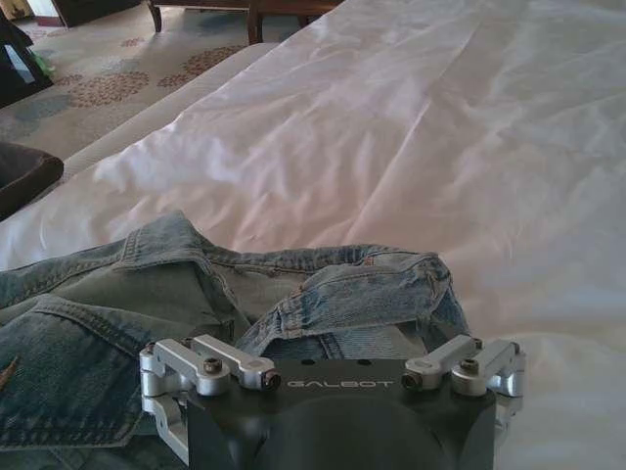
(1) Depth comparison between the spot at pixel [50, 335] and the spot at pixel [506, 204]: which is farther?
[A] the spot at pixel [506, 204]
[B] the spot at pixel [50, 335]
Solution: A
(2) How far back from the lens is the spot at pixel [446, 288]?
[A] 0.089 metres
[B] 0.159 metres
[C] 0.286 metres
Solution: C
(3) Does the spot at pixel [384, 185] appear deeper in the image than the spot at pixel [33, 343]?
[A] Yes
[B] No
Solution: A
